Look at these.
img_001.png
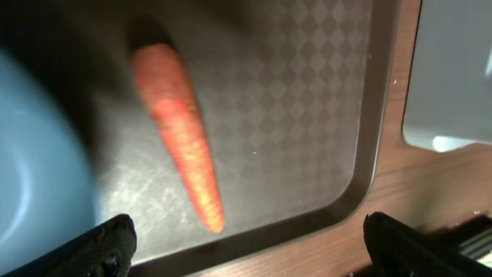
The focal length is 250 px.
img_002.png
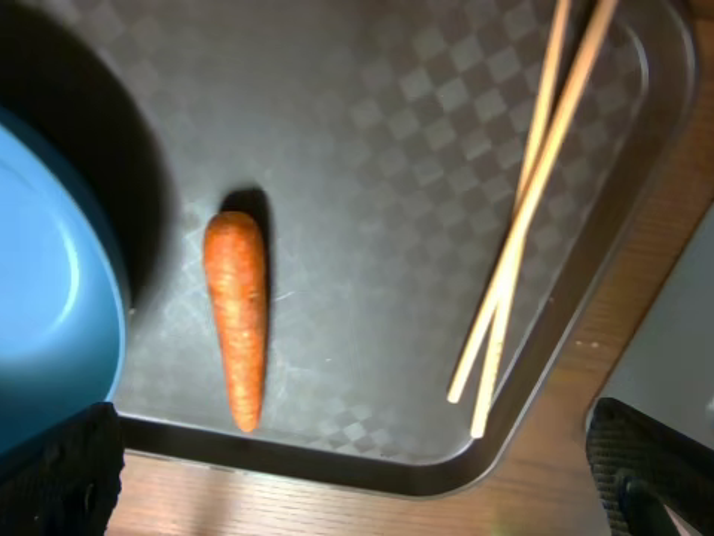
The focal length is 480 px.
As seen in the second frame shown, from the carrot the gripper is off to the right.
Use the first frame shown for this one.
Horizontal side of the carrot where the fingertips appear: right
